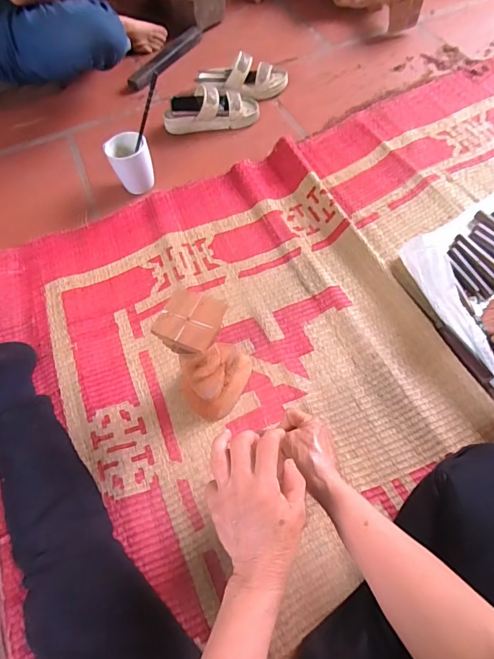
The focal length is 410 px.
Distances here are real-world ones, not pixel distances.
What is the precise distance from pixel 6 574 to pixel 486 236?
0.923 metres

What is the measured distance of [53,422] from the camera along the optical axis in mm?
621

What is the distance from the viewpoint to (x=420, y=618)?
34.2 cm

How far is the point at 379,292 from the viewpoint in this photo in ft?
2.364

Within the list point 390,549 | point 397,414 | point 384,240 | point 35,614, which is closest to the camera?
point 390,549

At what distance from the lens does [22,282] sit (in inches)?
30.84

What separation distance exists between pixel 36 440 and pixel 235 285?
406mm

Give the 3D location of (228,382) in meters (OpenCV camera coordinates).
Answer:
(-0.029, 0.082, 0.637)

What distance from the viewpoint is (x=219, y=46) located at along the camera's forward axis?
1144mm

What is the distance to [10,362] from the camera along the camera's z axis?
0.644 meters

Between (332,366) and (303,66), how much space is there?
85.3 centimetres

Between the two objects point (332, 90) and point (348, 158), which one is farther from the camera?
point (332, 90)

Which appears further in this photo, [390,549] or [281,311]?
[281,311]

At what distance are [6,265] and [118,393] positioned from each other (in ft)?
1.208

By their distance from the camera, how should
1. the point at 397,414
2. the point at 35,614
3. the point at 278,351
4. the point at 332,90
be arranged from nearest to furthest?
the point at 35,614 < the point at 397,414 < the point at 278,351 < the point at 332,90

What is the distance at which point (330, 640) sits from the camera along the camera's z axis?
47.3 cm

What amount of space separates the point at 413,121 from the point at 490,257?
39.7 cm

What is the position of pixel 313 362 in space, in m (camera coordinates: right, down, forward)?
(0.110, 0.055, 0.678)

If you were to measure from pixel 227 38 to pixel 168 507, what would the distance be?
121.6 cm

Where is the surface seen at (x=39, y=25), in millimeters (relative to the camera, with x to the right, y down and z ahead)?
(-436, -641, 870)

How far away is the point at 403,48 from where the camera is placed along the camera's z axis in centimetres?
107.2

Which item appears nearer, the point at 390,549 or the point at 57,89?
the point at 390,549

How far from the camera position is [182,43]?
3.708 feet
